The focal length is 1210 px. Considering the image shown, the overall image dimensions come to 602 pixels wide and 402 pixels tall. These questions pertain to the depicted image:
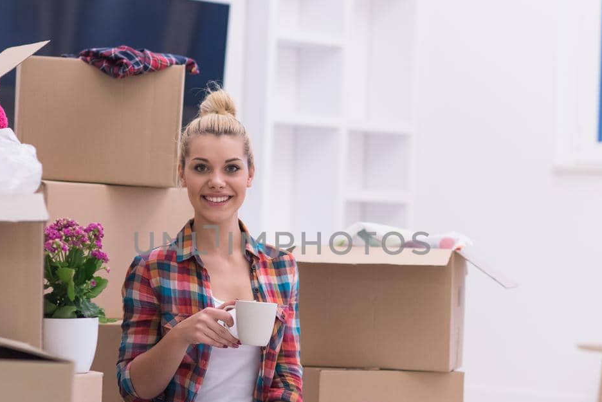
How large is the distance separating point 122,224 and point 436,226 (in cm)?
225

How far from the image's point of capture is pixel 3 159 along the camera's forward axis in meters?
1.61

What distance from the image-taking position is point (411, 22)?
4.61 meters

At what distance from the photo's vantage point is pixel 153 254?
2282 millimetres

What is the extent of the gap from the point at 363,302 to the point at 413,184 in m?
1.96

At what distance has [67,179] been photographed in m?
2.64

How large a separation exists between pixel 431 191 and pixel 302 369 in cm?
214

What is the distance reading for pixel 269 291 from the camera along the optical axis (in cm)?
232

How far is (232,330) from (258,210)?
2.19 metres

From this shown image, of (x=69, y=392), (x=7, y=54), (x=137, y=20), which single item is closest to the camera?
(x=69, y=392)

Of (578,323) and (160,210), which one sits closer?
(160,210)

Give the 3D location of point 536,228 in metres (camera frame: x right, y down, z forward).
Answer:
(0.86, 0.10, 4.46)

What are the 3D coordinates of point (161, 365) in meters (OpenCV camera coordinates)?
(-0.25, 0.29, 2.14)

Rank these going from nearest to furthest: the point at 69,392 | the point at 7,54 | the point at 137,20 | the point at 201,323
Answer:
the point at 69,392 → the point at 201,323 → the point at 7,54 → the point at 137,20

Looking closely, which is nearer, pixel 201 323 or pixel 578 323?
pixel 201 323

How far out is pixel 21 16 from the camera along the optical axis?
148 inches

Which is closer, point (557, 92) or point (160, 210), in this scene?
point (160, 210)

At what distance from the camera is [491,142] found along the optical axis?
4.59 meters

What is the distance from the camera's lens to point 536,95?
448 centimetres

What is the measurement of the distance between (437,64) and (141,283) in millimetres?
2699

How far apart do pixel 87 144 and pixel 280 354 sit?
0.68 meters

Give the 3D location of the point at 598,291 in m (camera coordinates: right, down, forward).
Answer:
(1.05, 0.32, 4.30)

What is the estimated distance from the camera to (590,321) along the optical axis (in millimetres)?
4308
